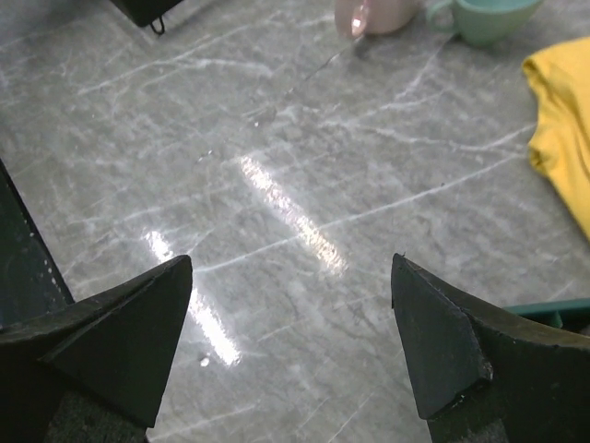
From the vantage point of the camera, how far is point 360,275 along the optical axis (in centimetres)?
32.3

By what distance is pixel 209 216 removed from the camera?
36.5cm

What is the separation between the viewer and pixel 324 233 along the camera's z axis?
0.342m

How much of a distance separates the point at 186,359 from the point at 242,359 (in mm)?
51

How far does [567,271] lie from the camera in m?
0.300

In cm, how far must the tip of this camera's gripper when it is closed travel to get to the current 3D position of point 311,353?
18.2

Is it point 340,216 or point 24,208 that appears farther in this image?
point 24,208

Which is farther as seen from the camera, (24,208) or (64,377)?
(24,208)

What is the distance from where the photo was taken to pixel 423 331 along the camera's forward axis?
10.6 centimetres

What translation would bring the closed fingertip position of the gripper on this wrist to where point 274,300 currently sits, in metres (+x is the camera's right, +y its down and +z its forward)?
(-0.020, 0.054, 0.176)

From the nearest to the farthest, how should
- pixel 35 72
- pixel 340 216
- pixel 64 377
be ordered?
pixel 64 377, pixel 340 216, pixel 35 72

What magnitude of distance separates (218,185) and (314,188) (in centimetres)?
10.0

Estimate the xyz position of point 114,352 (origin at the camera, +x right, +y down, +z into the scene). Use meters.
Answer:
(-0.046, 0.033, 0.089)

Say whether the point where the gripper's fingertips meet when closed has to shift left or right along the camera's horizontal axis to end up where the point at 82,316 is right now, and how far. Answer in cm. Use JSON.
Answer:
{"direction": "left", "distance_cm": 4.6}

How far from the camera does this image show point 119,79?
45.3cm

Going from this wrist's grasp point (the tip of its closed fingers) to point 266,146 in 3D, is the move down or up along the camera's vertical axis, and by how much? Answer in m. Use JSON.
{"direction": "up", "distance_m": 0.096}

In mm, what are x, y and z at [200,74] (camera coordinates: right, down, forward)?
(-123, -176, 437)

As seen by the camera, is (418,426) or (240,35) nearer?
(418,426)

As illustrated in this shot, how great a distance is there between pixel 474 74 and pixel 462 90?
1.00 inches

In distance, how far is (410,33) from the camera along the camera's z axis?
0.415 meters

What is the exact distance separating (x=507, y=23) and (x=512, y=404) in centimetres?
39.5

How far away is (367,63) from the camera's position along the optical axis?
40.8cm

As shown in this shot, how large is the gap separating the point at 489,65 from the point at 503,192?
0.151 meters

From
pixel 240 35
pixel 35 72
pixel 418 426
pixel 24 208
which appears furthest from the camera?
pixel 35 72

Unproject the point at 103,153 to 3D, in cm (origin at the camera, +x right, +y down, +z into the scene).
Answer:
(-22.8, -7.5, 41.4)

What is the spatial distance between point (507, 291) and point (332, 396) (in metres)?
0.169

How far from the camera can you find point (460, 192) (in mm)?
338
